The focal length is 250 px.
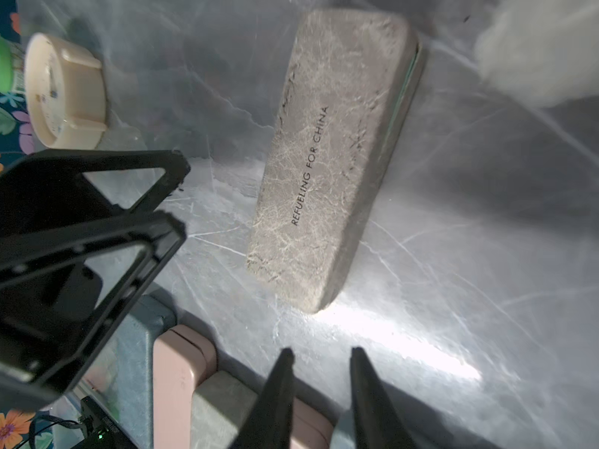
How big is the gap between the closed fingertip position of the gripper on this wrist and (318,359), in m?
0.123

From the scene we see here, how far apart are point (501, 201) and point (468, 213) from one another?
16mm

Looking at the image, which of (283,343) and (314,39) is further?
(283,343)

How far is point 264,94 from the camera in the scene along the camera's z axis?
205 mm

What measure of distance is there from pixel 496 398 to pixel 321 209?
145mm

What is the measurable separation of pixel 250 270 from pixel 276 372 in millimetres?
105

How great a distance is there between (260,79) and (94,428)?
60.7 centimetres

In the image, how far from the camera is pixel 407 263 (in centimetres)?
16.1

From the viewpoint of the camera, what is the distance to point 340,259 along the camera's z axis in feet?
0.520

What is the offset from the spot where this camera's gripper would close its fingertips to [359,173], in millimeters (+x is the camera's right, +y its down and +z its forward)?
(28, -75, 40)

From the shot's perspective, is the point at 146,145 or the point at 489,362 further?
the point at 146,145

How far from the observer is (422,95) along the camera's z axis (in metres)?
0.145

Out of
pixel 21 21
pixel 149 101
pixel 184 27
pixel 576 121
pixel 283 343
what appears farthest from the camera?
pixel 21 21

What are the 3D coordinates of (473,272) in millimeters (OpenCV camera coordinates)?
(101, 26, 142)

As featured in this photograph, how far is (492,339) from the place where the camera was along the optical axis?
0.141m

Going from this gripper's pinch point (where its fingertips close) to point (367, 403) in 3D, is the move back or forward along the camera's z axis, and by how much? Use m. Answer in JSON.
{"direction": "back", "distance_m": 0.029}

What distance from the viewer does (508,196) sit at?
129mm

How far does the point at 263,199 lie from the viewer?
172mm

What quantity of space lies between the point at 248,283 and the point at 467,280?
0.570 ft

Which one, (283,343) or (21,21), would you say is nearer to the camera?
(283,343)

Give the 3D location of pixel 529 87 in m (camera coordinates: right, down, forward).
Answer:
(0.115, -0.064, 0.119)

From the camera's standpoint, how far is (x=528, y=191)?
12.4 centimetres

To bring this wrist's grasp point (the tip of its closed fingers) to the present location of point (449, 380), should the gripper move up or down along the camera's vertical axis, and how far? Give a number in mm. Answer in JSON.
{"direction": "down", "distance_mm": 43}

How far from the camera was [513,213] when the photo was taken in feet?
0.423

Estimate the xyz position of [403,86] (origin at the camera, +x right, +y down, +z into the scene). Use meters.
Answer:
(0.056, -0.069, 0.131)

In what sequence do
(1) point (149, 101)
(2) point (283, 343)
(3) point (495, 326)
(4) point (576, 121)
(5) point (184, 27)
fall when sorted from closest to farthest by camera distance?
(4) point (576, 121) < (3) point (495, 326) < (2) point (283, 343) < (5) point (184, 27) < (1) point (149, 101)

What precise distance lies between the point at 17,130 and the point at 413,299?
75.3 cm
